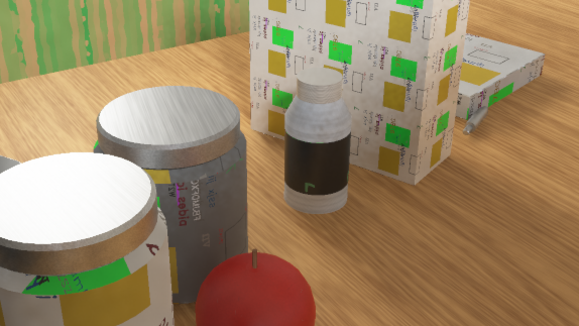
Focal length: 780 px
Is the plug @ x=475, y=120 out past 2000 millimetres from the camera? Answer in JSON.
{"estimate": false}
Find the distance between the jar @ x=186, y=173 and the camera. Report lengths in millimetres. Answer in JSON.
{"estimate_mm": 405}
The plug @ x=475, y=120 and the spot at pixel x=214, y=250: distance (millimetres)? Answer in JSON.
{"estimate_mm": 299}
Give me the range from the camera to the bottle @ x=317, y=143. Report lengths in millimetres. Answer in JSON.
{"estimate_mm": 507}
